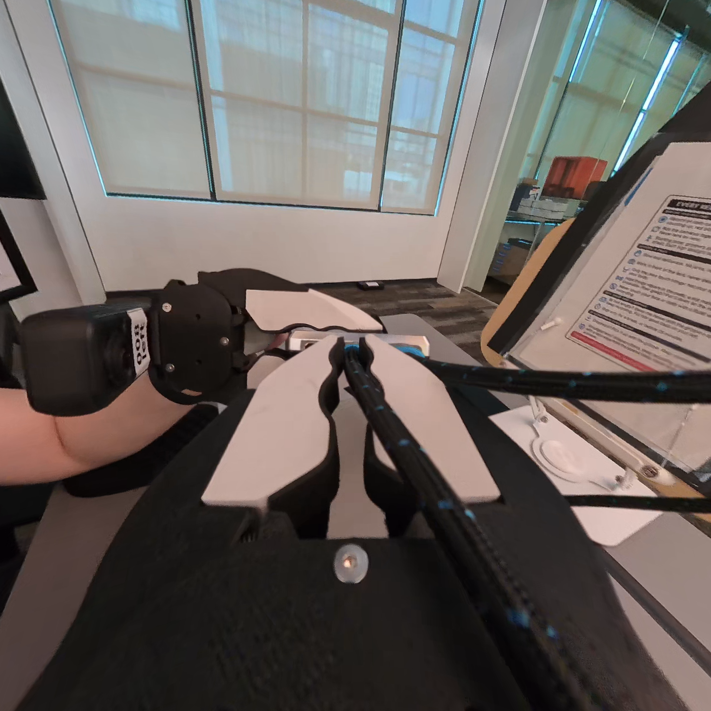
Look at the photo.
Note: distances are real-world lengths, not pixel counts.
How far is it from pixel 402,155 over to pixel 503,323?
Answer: 3.09 meters.
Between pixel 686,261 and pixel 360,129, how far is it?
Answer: 3.03 meters.
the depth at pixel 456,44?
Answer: 2.61 meters.
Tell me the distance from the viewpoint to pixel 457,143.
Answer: 2.99 meters.
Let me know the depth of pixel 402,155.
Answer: 2.90 meters.
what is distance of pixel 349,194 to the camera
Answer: 2.87 meters.
